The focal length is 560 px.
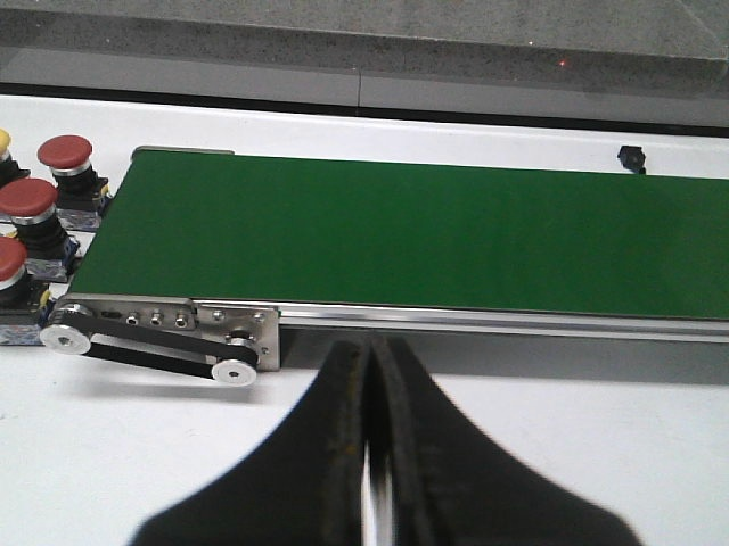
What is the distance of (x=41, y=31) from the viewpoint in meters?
0.564

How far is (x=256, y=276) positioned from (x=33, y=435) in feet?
0.543

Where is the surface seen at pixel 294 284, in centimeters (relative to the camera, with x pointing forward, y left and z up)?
(35.2, 4.5, -2.3)

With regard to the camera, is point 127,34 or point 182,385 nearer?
point 182,385

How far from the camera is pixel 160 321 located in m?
0.338

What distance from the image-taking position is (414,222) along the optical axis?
400 millimetres

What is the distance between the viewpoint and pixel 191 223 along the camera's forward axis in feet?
1.265

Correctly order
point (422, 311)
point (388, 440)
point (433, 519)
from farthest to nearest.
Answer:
point (422, 311), point (388, 440), point (433, 519)

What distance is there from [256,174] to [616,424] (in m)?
0.309

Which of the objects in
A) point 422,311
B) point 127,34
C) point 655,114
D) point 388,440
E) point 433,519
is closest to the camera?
point 433,519

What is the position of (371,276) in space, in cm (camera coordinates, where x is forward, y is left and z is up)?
(36.1, -0.4, -1.9)

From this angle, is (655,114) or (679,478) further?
(655,114)

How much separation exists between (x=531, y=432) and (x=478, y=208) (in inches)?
6.27

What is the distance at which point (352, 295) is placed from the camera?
1.145ft

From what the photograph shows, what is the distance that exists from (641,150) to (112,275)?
1.774ft

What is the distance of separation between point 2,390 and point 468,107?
49.9cm

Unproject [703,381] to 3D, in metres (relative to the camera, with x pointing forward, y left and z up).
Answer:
(0.403, -0.242, -0.096)

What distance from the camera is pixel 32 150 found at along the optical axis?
54.1 centimetres

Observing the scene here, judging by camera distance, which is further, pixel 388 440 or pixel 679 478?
pixel 679 478

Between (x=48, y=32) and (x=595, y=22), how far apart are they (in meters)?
0.570

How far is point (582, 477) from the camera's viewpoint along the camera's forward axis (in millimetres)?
347

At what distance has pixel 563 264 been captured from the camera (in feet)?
1.241

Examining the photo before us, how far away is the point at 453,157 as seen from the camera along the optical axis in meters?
0.580
